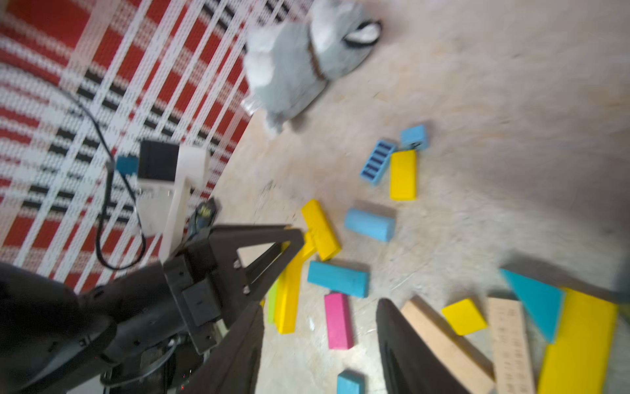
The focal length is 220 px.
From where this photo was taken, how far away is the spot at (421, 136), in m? It's about 0.274 m away.
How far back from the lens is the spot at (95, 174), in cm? Around 44.8 cm.
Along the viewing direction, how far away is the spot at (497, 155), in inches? 9.8 in, roughly.
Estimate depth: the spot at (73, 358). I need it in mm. Somewhere near 138 mm.
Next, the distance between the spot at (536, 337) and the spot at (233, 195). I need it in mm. roughly 516 mm
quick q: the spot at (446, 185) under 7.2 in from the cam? Nope.
